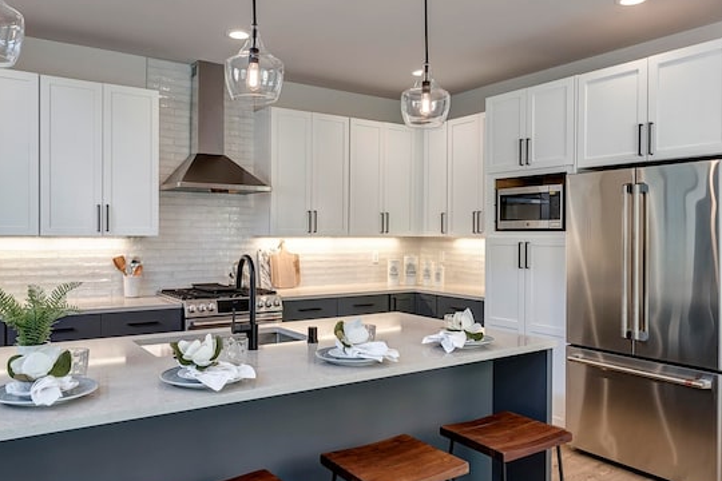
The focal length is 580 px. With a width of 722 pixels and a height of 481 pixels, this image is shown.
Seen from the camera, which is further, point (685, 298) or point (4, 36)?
point (685, 298)

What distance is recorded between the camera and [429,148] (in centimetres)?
544

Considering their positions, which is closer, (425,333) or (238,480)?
(238,480)

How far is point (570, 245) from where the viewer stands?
3.71m

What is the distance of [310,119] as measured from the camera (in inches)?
193

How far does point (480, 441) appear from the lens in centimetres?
220

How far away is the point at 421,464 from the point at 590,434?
2.09 meters

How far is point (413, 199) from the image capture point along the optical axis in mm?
5520

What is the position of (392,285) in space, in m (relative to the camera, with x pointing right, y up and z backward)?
(0.30, -0.43, -5.53)

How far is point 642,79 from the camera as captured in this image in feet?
11.2

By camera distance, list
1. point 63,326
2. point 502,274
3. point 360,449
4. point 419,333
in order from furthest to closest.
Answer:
point 502,274
point 63,326
point 419,333
point 360,449

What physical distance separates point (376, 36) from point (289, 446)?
2.85 meters

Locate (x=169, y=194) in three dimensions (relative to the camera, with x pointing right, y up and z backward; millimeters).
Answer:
(-1517, 365, -4519)

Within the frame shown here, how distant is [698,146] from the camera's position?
3162 mm

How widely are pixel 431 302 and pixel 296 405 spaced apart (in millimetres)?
3039

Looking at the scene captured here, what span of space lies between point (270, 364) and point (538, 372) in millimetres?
1261

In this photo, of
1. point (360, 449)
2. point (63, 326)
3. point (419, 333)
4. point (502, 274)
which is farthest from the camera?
point (502, 274)

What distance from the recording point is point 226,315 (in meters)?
4.08

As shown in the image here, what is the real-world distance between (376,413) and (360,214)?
296cm

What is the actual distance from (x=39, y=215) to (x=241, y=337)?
7.34 ft

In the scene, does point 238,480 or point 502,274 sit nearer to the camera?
point 238,480

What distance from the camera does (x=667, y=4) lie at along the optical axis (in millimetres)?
3430

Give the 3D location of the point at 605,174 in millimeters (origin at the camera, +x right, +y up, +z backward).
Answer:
(1454, 395, -3533)
